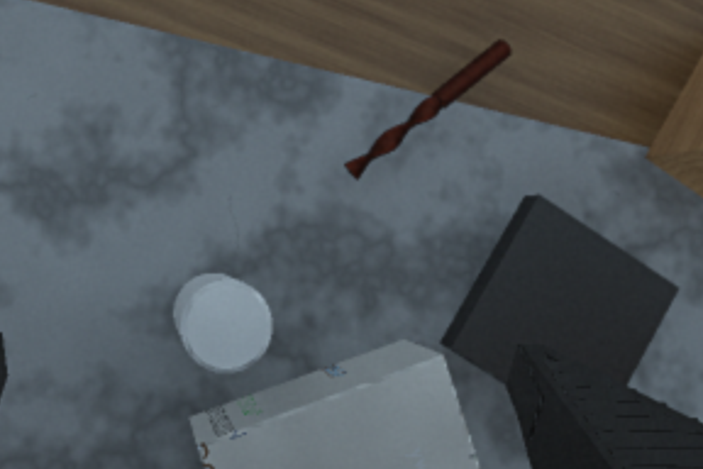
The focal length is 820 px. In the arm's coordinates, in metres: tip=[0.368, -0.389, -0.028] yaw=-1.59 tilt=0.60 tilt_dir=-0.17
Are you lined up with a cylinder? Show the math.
Cylinder: pixel (223, 323)
Spot straight below the gripper: (244, 342)
Offset right in the picture ≈ -0.005 m
Offset up in the picture ≈ 0.005 m
Picture right, in the arm's axes = (cos(yaw), sin(yaw)) = (cos(-1.59), sin(-1.59)) = (-0.019, -1.000)
Picture up, in the arm's axes = (-sin(yaw), cos(yaw)) = (1.000, -0.019)
Move = offset right × picture right + offset up × picture up = -0.005 × (-0.019, -1.000) + 0.005 × (1.000, -0.019) = (0.005, 0.005) m
New position = tip + move = (0.368, -0.389) + (0.005, 0.005) = (0.373, -0.384) m
Length of the move = √(0.005² + 0.005²) = 0.007 m
Lined up (within 0.02 m)? 0.007 < 0.02, so yes
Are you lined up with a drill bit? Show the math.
Drill bit: pixel (433, 103)
Spot straight below the gripper: (244, 342)
Offset right in the picture ≈ 0.061 m
Offset up in the picture ≈ 0.067 m
Picture right, in the arm's axes = (cos(yaw), sin(yaw)) = (cos(-1.59), sin(-1.59)) = (-0.019, -1.000)
Picture up, in the arm's axes = (-sin(yaw), cos(yaw)) = (1.000, -0.019)
Move = offset right × picture right + offset up × picture up = 0.061 × (-0.019, -1.000) + 0.067 × (1.000, -0.019) = (0.066, -0.062) m
New position = tip + move = (0.368, -0.389) + (0.066, -0.062) = (0.434, -0.451) m
Length of the move = √(0.066² + (-0.062)²) = 0.091 m
Lined up (within 0.02 m)? 0.091 ≥ 0.02, so no
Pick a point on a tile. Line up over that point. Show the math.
Tile: pixel (560, 296)
Spot straight below the gripper: (244, 342)
Offset right in the picture ≈ 0.099 m
Offset up in the picture ≈ 0.011 m
Picture right, in the arm's axes = (cos(yaw), sin(yaw)) = (cos(-1.59), sin(-1.59)) = (-0.019, -1.000)
Picture up, in the arm's axes = (-sin(yaw), cos(yaw)) = (1.000, -0.019)
Move = offset right × picture right + offset up × picture up = 0.099 × (-0.019, -1.000) + 0.011 × (1.000, -0.019) = (0.009, -0.099) m
New position = tip + move = (0.368, -0.389) + (0.009, -0.099) = (0.377, -0.488) m
Length of the move = √(0.009² + (-0.099)²) = 0.099 m
Lined up before the move (within 0.02 m)? 0.099 ≥ 0.02, so no
